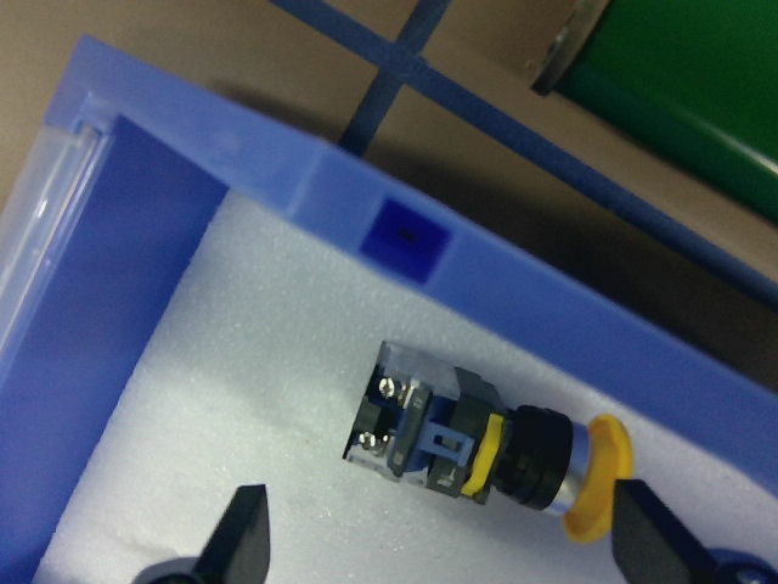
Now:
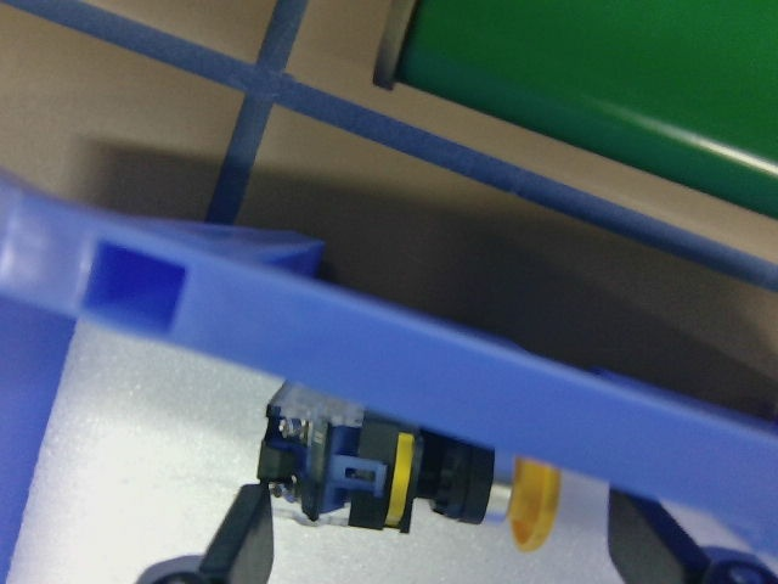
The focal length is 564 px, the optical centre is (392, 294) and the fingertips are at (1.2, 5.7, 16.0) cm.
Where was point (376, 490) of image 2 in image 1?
[459, 460]
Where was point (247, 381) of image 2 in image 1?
[340, 338]
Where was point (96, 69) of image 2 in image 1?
[244, 20]
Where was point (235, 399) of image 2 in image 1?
[325, 353]
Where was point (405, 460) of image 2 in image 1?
[493, 439]
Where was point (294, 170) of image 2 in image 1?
[411, 150]
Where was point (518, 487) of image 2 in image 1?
[587, 487]
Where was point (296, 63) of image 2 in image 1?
[431, 50]
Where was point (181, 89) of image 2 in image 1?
[320, 53]
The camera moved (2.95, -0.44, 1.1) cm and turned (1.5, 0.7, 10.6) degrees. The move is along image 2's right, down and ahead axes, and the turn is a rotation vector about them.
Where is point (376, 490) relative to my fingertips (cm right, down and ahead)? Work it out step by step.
Same point in image 1: (459, 460)
Lens distortion: small
Corrected for the turn = (459, 460) rotated by (-1.5, -0.7, -10.6) degrees = (483, 461)
Disparity in x = 483 - 376 = 107 px
Pixels from centre = 483 - 392 = 91 px
Depth = (focal length * move right - pixels from centre * move ahead) / disparity = (564 * 2.95 - 91 * 1.1) / 107 = (1663.8 - 100.1) / 107 = 1563.7 / 107 = 14.6 cm
Right of the camera = (x - centre x) * depth / focal length = (376 - 392) * 14.6 / 564 = -0.4 cm
Down from the camera = (y - centre y) * depth / focal length = (490 - 294) * 14.6 / 564 = 5.1 cm
Offset = (right, down, depth) - fingertips = (-0.4, 5.1, 14.6) - (1.2, 5.7, 16.0) = (-1.6, -0.6, -1.4) cm
Between the fingers? yes
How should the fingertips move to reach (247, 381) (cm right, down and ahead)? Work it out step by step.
Same point in image 1: (340, 338)
Lens distortion: small
Corrected for the turn = (340, 338) rotated by (-1.5, -0.7, -10.6) degrees = (343, 362)
Disparity in x = 343 - 247 = 96 px
Pixels from centre = 343 - 392 = -49 px
Depth = (focal length * move right - pixels from centre * move ahead) / disparity = (564 * 2.95 - (-49) * 1.1) / 96 = (1663.8 - (-53.9)) / 96 = 1717.7 / 96 = 17.9 cm
Right of the camera = (x - centre x) * depth / focal length = (247 - 392) * 17.9 / 564 = -4.6 cm
Down from the camera = (y - centre y) * depth / focal length = (381 - 294) * 17.9 / 564 = 2.8 cm
Offset = (right, down, depth) - fingertips = (-4.6, 2.8, 17.9) - (1.2, 5.7, 16.0) = (-5.8, -2.9, 1.9) cm
Between the fingers? no
